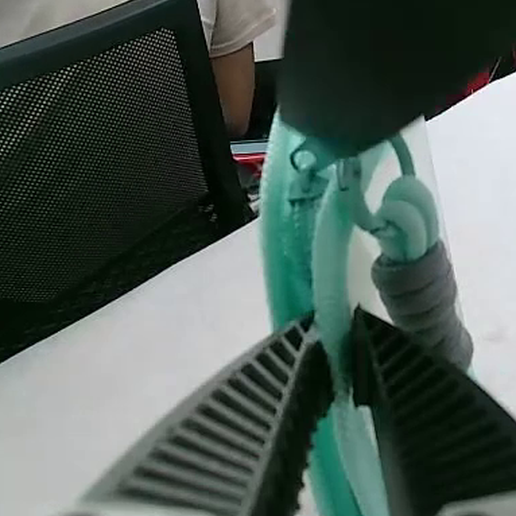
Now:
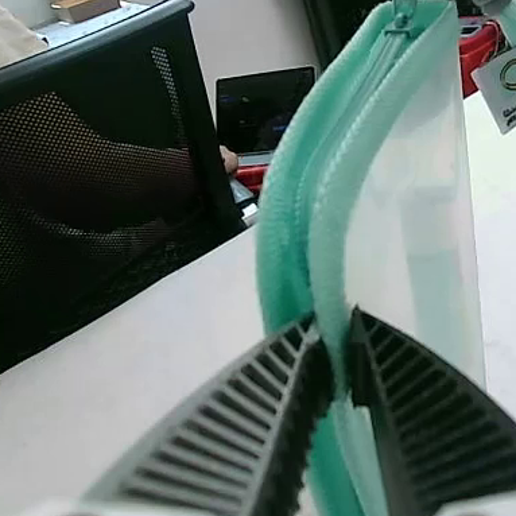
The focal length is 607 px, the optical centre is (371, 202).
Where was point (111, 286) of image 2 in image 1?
[114, 268]
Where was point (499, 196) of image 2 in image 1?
[507, 188]
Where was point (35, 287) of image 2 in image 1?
[38, 267]
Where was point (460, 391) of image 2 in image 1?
on the gripper
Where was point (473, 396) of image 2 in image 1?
on the gripper
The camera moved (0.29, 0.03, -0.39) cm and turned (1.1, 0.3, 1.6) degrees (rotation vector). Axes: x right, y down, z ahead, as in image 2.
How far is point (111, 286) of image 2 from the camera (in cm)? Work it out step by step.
Same point in image 1: (114, 268)
Lens distortion: small
Without the rotation = (114, 268) rotated by (-1.1, -0.3, -1.6) degrees = (112, 287)
Parallax in x = 112 - 111 = 1 px, too small to triangulate
Estimated depth ~ 69.2 cm
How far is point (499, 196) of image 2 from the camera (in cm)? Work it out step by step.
Same point in image 1: (507, 188)
Lens distortion: small
Without the rotation = (507, 188) rotated by (-1.1, -0.3, -1.6) degrees = (503, 196)
Parallax in x = 503 - 499 = 4 px, too small to triangulate
Estimated depth ~ 44.8 cm
